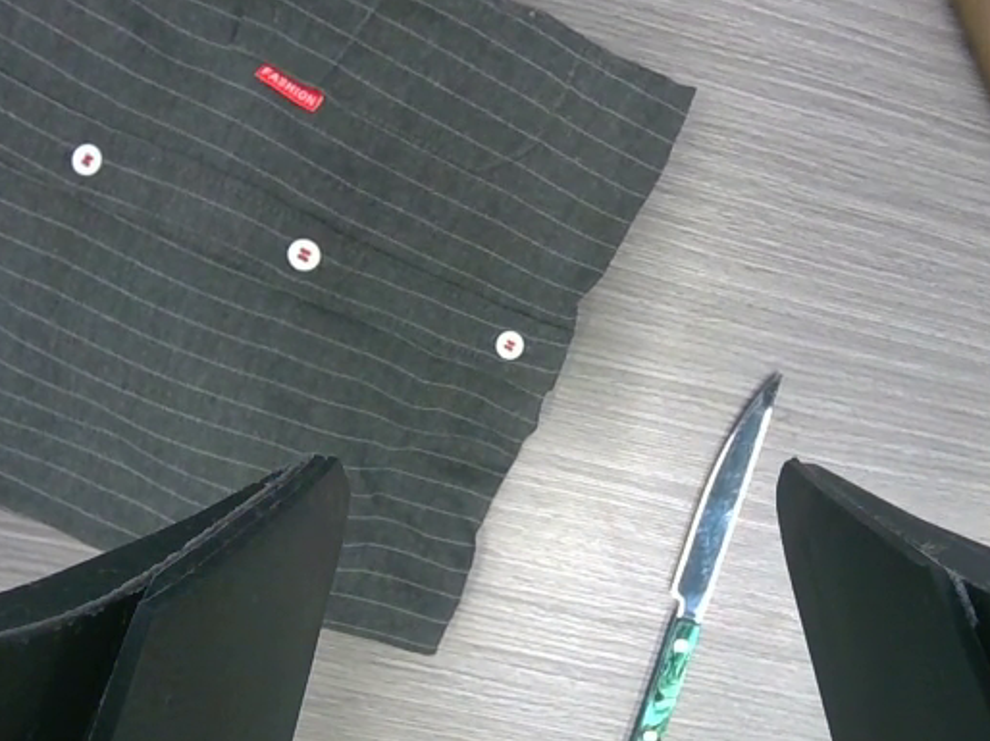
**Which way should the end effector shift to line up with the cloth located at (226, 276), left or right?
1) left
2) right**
1)

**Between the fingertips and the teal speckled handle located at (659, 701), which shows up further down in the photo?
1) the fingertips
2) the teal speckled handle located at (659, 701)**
2)

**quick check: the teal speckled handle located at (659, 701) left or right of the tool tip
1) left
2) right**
2)

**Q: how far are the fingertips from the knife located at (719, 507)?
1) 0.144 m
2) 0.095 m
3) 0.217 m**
3)

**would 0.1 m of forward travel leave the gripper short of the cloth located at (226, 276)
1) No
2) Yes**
2)

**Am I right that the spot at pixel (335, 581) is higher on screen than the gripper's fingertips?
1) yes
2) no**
2)

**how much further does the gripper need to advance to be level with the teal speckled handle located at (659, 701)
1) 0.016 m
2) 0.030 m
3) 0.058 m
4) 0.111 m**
2)

